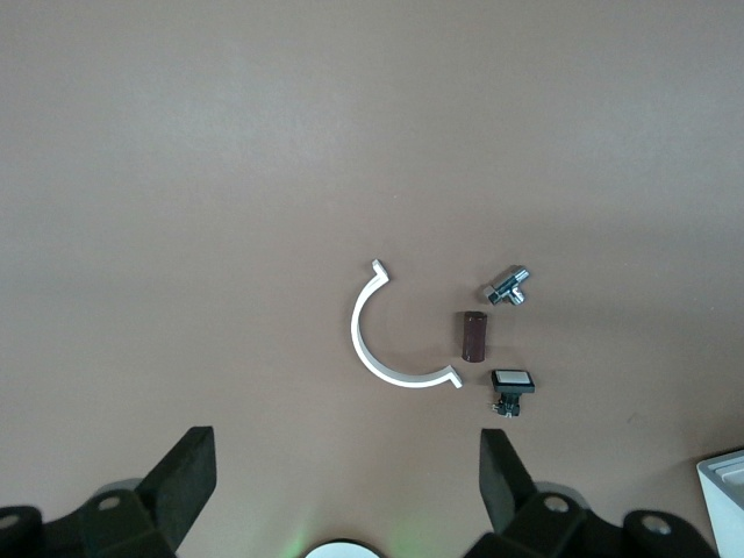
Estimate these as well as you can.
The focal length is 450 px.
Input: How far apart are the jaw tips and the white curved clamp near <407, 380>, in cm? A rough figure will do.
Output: 44 cm
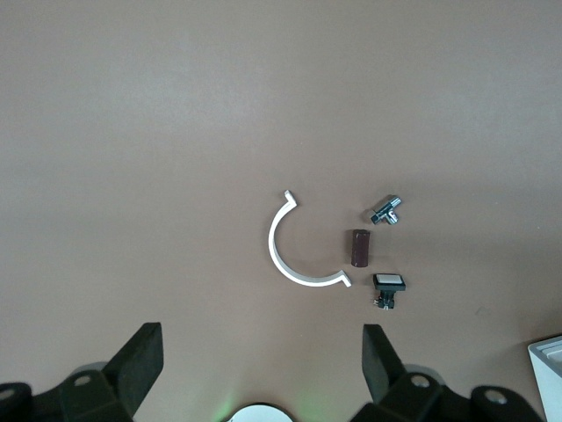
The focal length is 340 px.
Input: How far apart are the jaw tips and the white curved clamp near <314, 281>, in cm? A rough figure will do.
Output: 45 cm
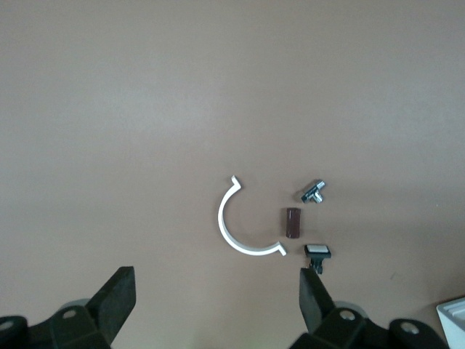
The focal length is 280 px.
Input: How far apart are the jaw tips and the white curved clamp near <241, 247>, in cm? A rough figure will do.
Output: 45 cm
